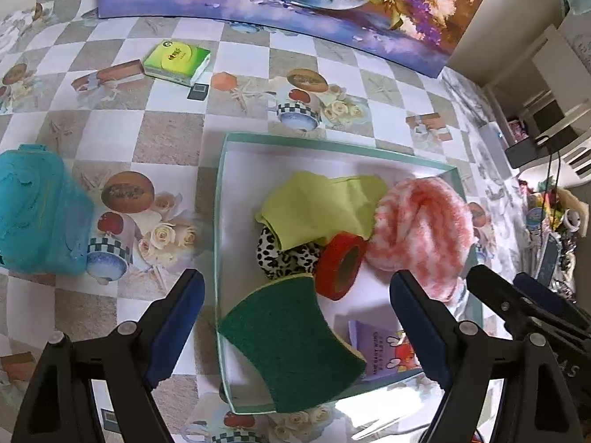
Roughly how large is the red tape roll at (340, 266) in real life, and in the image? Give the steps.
Actual span ≈ 5.5 cm
Opposite edges: (325, 297), (352, 234)
Span in the image = √((352 - 325)² + (297 - 234)²) = 69 px
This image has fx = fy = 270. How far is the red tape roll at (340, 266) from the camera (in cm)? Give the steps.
Depth = focal length · actual span / span in the image = 270 · 5.5 / 69 = 21.5 cm
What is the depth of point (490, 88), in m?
0.529
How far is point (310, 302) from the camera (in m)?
0.170
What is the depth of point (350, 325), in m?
0.218
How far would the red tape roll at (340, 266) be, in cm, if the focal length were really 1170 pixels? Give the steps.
Depth = focal length · actual span / span in the image = 1170 · 5.5 / 69 = 93.3 cm
